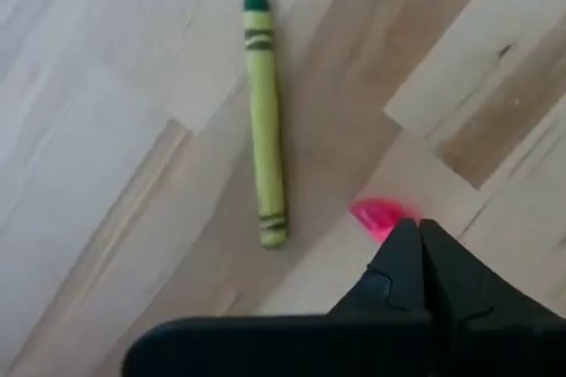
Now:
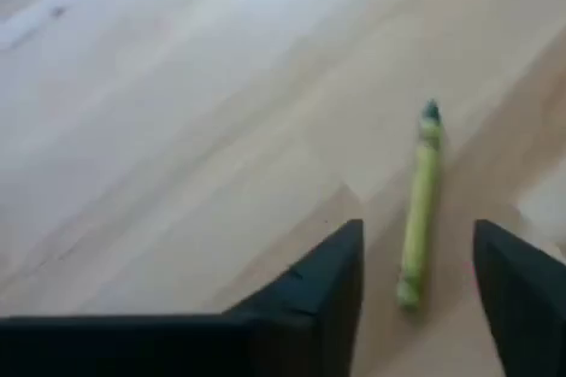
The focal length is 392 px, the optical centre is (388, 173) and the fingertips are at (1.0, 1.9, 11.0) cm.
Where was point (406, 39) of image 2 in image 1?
out of view
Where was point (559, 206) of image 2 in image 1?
[435, 100]
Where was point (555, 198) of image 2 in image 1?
[431, 89]
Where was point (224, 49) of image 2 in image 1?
out of view
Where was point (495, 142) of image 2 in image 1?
[350, 24]
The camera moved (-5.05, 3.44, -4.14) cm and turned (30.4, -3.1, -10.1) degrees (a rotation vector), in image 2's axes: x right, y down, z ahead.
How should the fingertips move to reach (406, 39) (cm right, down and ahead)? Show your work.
Same point in image 1: out of view, so can't triangulate
Depth by eye: about 19.5 cm
Right of the camera = (x - centre x) * depth / focal length = (406 - 388) * 19.5 / 392 = 0.9 cm
Down from the camera = (y - centre y) * depth / focal length = (39 - 173) * 19.5 / 392 = -6.7 cm
Offset = (right, down, depth) - fingertips = (0.9, -6.7, 19.5) - (1.0, 1.9, 11.0) = (-0.1, -8.6, 8.5) cm
If I closed now, would that point be between the fingertips? no
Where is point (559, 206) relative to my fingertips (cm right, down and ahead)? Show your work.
Same point in image 1: (435, 100)
Lens distortion: small
Corrected for the turn = (435, 100) rotated by (-30.4, 3.1, 10.1) degrees = (453, 326)
Disparity in y = 326 - 206 = 120 px
Pixels from centre = 326 - 173 = 153 px
Depth = (focal length * move down - pixels from centre * move ahead) / disparity = (392 * 3.44 - 153 * (-4.14)) / 120 = (1348.48 - (-633.42)) / 120 = 1981.9 / 120 = 16.5 cm
Right of the camera = (x - centre x) * depth / focal length = (559 - 388) * 16.5 / 392 = 7.2 cm
Down from the camera = (y - centre y) * depth / focal length = (206 - 173) * 16.5 / 392 = 1.4 cm
Offset = (right, down, depth) - fingertips = (7.2, 1.4, 16.5) - (1.0, 1.9, 11.0) = (6.2, -0.5, 5.5) cm
If I closed now, would that point be between the fingertips? no
